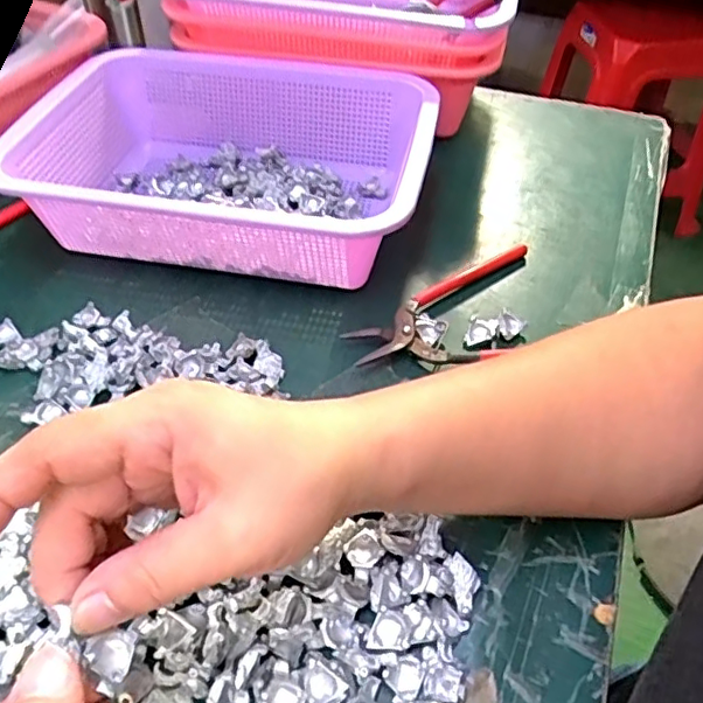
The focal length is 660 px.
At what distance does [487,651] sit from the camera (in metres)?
0.28

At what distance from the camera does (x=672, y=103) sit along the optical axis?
1.85 metres

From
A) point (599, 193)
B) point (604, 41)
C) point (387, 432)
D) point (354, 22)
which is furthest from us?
point (604, 41)

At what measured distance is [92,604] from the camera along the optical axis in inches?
8.00

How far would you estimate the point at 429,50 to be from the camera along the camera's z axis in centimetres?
46.7

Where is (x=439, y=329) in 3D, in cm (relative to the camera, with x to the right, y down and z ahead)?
(5.2, -1.3, 39.2)

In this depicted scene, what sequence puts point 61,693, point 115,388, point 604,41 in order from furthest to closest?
point 604,41 > point 115,388 > point 61,693

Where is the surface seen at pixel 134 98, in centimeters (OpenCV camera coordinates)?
(-16.6, -19.4, 50.4)

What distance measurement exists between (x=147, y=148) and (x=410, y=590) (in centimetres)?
40.0

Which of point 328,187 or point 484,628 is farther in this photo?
point 328,187

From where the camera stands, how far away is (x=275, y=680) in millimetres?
262

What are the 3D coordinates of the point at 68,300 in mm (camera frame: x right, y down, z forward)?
(-180, -32, 421)

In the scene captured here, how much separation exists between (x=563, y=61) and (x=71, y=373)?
53.77 inches

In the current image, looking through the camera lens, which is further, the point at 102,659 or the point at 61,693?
the point at 102,659

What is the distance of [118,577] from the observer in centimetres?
20.4

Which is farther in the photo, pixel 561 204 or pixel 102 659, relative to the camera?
pixel 561 204

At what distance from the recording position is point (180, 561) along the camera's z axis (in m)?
0.20

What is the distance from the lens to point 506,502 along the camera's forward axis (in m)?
0.28

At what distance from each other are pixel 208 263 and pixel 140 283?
0.156ft

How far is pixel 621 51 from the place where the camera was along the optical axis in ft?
4.15

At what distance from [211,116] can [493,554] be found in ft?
1.25

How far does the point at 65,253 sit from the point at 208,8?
0.21 metres

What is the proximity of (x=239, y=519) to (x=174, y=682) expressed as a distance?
0.10m
